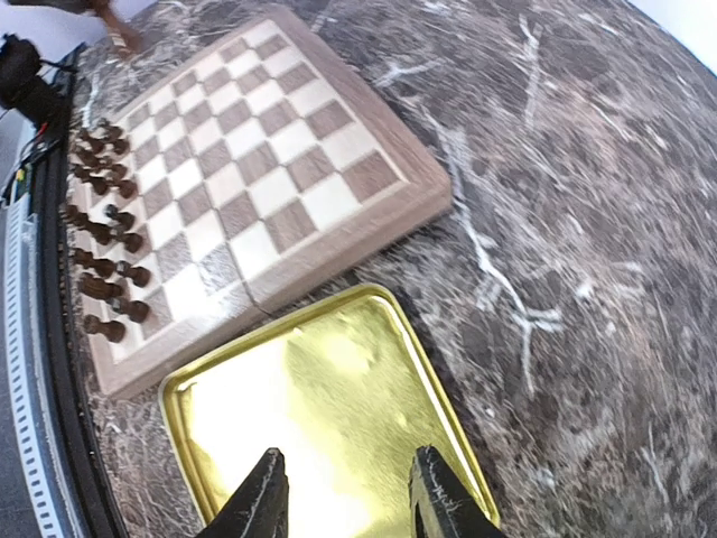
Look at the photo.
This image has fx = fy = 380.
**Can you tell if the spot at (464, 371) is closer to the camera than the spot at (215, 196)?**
yes

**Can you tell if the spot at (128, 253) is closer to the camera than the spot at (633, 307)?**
no

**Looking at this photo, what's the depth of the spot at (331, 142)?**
about 25.5 cm

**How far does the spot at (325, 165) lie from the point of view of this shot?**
about 25.1 cm

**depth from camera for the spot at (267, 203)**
about 25.2 cm

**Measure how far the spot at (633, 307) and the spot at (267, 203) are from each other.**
about 25.8 cm

